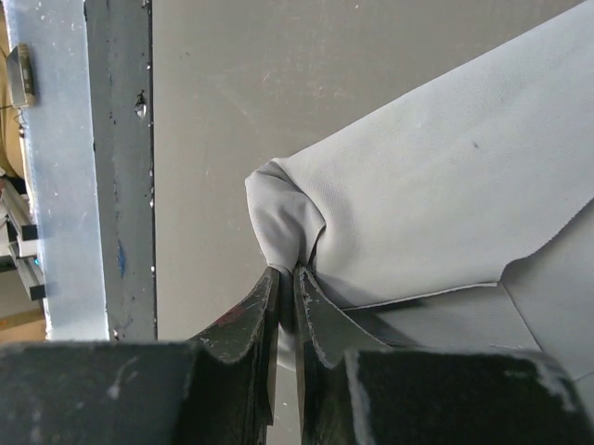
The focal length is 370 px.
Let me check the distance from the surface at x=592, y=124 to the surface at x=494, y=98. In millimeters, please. 22 millimeters
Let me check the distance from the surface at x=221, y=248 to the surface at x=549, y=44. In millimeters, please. 168 millimeters
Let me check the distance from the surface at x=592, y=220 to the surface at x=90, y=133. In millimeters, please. 375 millimeters
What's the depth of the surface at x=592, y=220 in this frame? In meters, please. 0.082 meters
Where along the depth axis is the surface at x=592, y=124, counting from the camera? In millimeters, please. 79 millimeters
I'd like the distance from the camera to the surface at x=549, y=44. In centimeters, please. 8.2 centimeters
